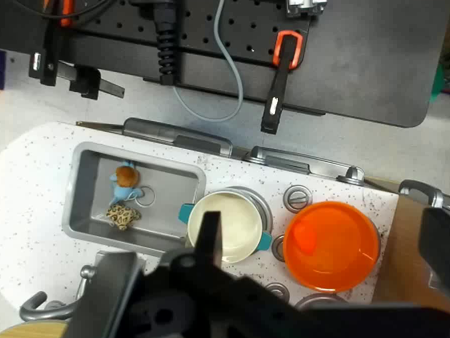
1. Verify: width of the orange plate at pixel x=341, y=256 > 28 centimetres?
nope
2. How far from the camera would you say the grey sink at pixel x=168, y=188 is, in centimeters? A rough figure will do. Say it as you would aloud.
seventy-four centimetres
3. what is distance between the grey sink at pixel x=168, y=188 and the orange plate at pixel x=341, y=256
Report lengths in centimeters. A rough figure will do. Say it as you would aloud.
thirty-six centimetres
